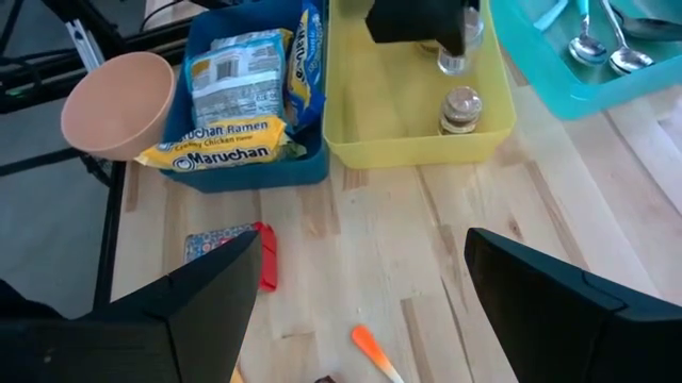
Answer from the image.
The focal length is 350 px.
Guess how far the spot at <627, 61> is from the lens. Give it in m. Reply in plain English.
I'd estimate 0.382 metres.
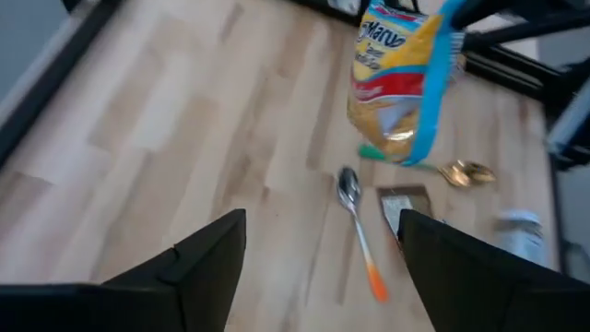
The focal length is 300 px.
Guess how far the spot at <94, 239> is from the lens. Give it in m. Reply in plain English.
I'd estimate 0.317 metres.
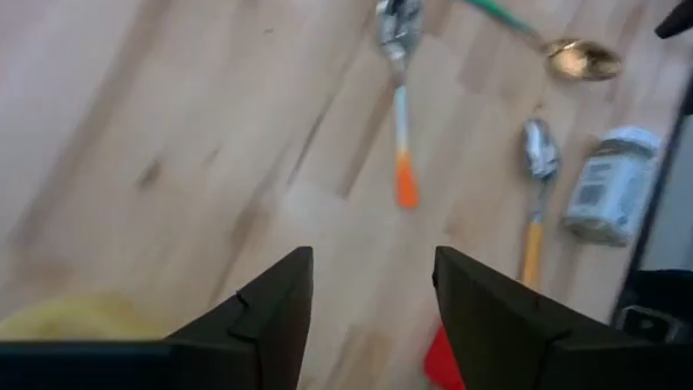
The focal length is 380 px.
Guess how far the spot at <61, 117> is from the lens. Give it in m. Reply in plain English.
I'd estimate 0.219 metres.
